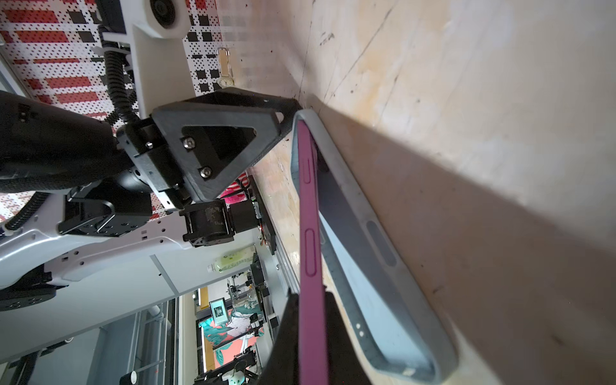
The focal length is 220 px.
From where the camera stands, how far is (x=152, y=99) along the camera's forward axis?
0.521ft

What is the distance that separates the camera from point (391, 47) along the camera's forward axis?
0.243ft

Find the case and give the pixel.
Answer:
(366, 250)

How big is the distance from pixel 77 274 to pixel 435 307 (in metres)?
0.499

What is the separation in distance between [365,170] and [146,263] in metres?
1.061

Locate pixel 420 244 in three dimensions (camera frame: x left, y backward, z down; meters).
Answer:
(-0.042, -0.084, 0.021)

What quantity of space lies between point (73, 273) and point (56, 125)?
0.309 metres

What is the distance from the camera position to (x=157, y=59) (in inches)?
6.09

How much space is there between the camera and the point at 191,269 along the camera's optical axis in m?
0.945

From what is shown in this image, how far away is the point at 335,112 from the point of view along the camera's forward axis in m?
0.118

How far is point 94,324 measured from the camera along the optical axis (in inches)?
34.72

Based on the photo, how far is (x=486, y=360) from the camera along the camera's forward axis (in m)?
0.071

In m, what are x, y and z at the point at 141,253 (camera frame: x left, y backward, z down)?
(0.297, -0.373, 0.107)

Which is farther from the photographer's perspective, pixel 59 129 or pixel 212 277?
pixel 212 277

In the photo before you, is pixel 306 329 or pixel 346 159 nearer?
pixel 306 329

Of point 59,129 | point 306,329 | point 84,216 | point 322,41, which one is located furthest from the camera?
point 84,216

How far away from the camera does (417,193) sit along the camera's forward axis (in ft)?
0.259

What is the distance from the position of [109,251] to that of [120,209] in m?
0.202
